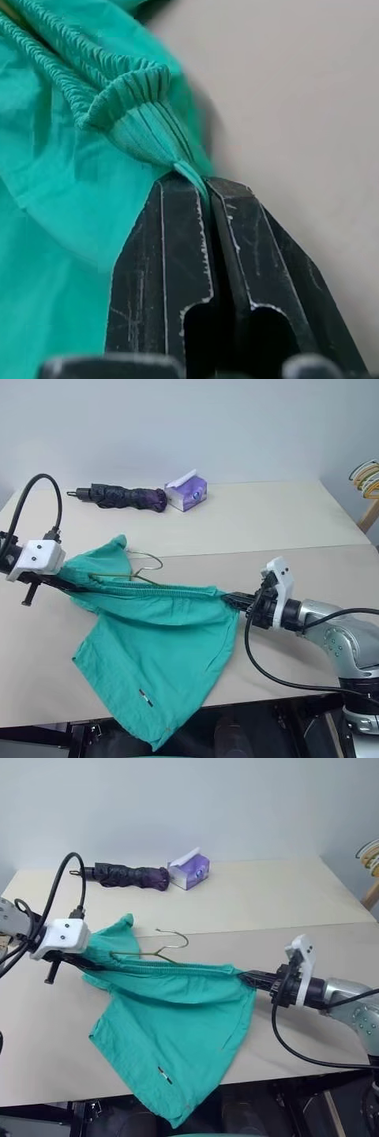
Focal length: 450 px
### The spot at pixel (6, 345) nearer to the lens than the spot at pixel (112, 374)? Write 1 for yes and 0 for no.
0

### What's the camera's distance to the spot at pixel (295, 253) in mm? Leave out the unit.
68

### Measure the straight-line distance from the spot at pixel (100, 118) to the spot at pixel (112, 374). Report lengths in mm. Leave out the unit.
72

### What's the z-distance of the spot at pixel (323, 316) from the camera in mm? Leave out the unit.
61

